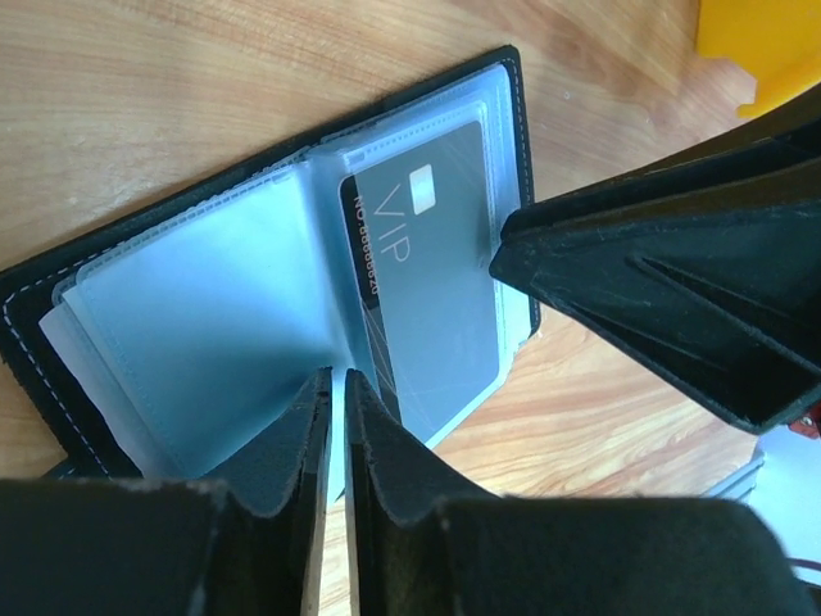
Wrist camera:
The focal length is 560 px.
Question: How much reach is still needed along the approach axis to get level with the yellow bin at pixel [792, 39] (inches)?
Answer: Along the gripper's pointing direction, the yellow bin lies ahead of the fingertips by 5.5 inches.

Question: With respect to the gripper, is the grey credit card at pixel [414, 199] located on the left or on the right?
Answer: With the gripper as reference, the grey credit card sits to the right.

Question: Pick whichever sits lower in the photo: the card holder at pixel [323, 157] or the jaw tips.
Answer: In the photo, the jaw tips appear lower than the card holder at pixel [323, 157].

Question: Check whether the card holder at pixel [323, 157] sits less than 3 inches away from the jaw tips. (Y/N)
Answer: Y.

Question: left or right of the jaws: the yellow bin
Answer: Measured against the claw, the yellow bin lies right.

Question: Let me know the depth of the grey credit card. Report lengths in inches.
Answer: The grey credit card has a depth from the camera of 5.5 inches.

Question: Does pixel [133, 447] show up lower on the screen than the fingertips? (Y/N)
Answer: Y.

